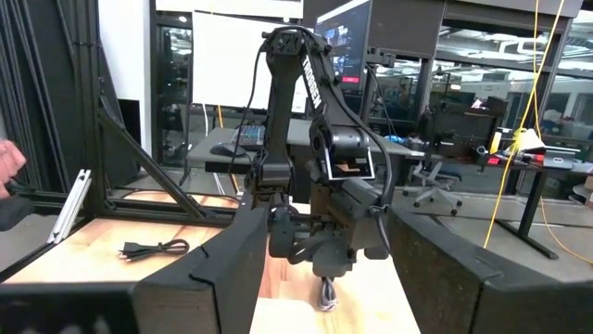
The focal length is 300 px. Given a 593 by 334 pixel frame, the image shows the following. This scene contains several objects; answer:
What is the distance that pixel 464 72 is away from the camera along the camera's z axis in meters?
3.492

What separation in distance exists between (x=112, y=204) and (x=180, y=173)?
2.940m

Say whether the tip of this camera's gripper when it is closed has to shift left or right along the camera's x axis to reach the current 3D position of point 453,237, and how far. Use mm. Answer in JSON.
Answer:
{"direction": "right", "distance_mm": 29}

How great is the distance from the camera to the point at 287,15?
2.946 metres

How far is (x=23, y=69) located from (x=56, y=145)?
0.580 m

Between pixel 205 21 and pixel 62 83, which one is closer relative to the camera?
pixel 62 83

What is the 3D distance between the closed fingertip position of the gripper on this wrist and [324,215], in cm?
34.5

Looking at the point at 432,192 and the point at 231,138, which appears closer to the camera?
the point at 231,138

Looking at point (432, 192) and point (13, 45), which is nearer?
point (13, 45)

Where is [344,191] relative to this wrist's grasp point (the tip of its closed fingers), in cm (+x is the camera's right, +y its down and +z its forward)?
(4.7, 1.8, 31.3)

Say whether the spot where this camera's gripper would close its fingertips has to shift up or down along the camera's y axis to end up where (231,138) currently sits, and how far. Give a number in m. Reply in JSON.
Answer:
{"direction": "up", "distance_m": 0.129}

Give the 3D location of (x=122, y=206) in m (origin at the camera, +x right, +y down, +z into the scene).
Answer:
(-0.406, 0.091, 0.669)

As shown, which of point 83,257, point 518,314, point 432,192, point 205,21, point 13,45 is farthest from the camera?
point 432,192

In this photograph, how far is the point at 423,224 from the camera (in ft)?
0.288

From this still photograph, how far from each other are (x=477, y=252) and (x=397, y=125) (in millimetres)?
3535

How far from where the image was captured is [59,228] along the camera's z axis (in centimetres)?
55.4

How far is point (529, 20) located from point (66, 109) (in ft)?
14.888

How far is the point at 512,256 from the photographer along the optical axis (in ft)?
7.701

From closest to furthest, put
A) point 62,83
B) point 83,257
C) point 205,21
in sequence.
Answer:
point 83,257
point 62,83
point 205,21

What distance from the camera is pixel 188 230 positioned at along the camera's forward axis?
24.92 inches

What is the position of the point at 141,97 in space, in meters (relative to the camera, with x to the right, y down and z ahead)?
(-1.724, -0.722, 3.168)

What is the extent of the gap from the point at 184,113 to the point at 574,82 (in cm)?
473.8

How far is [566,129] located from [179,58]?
4.790 meters

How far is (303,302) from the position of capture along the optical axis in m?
0.461

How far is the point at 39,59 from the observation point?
7.192 ft

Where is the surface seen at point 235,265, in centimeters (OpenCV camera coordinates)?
(-1.6, 2.3, 6.9)

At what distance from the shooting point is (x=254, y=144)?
109.4 centimetres
